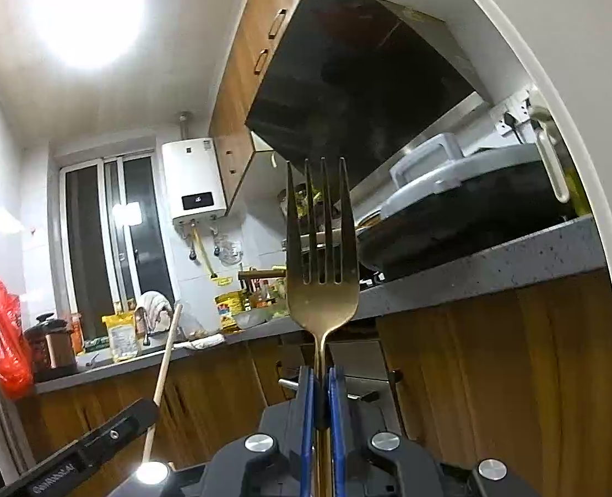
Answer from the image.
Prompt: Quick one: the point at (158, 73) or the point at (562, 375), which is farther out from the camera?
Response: The point at (158, 73)

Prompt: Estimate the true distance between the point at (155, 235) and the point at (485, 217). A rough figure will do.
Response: 2.2 m

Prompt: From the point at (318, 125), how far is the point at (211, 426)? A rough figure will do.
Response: 1.4 m

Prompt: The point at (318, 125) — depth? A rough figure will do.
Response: 1.3 m

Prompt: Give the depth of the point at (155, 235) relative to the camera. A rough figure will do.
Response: 2.2 m

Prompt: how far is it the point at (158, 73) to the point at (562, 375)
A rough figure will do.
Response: 2.3 m

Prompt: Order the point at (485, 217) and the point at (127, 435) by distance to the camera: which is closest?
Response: The point at (127, 435)

